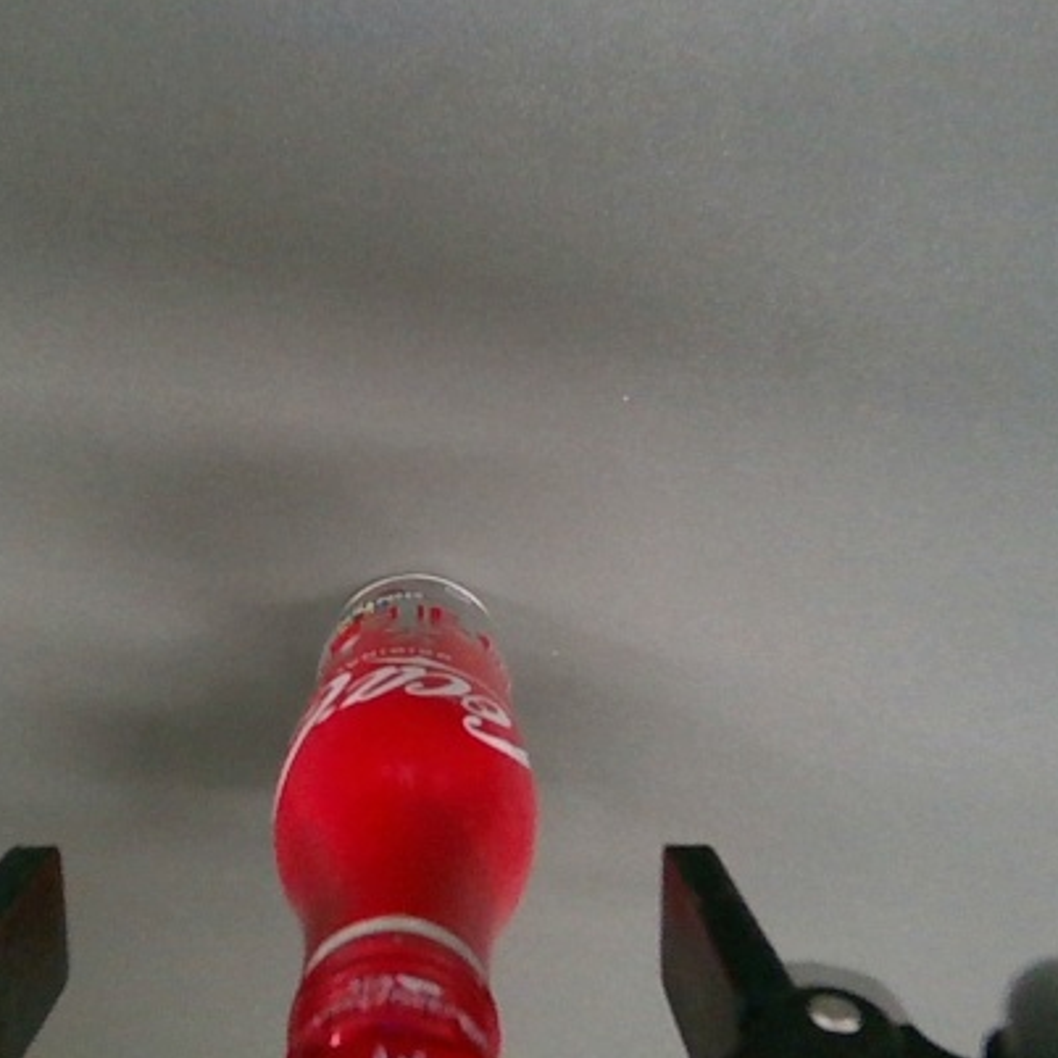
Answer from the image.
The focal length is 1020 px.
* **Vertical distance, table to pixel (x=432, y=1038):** 7.1 inches
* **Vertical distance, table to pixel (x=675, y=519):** 0.0 inches
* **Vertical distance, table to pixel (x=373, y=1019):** 7.0 inches
